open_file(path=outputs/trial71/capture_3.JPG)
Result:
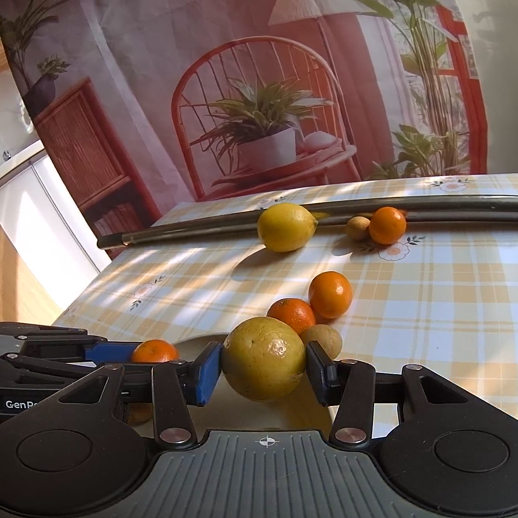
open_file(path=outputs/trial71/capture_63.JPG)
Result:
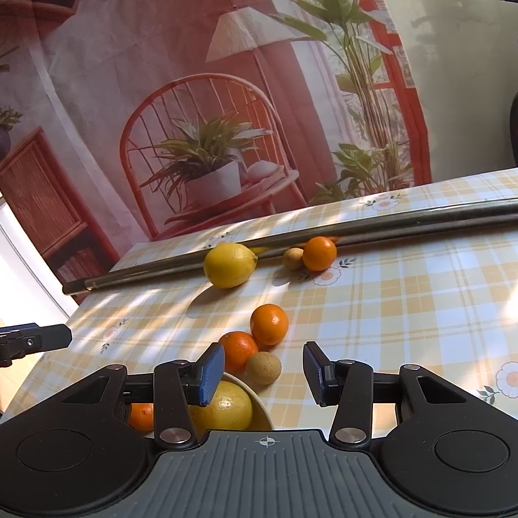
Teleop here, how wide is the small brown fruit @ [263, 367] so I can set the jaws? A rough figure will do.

3 cm

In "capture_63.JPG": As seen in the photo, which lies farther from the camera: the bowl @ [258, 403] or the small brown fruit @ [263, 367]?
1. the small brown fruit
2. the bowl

1.

